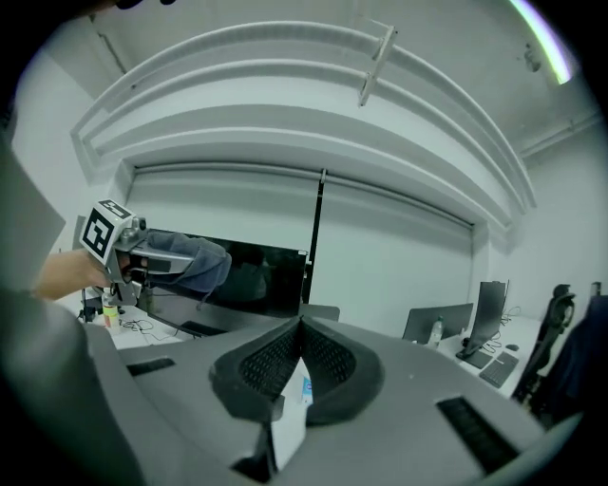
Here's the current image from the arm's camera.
Input: Report the point-to-point distance between the surface at (215, 143) and the surface at (395, 131). Answer in a sentence.
Output: The surface at (215, 143) and the surface at (395, 131) sit about 109.3 cm from each other.
Input: Report the point-to-point distance between the surface at (178, 213) and the surface at (334, 134). Answer in a sentence.
Output: The surface at (178, 213) and the surface at (334, 134) sit about 117.1 cm from each other.
Input: Report the point-to-point distance between the surface at (245, 248) and the surface at (363, 281). Answer in a sentence.
Output: The surface at (245, 248) and the surface at (363, 281) sit about 75.4 cm from each other.
Input: What's the camera depth reading for the surface at (178, 213)? Answer in a sentence.
Output: From where the picture was taken, the surface at (178, 213) is about 81.0 cm away.
Input: Between the surface at (245, 248) and the surface at (215, 143), which is nearer the lens? Answer in a sentence.
Output: Between the surface at (245, 248) and the surface at (215, 143), the nearer to the camera turns out to be the surface at (245, 248).
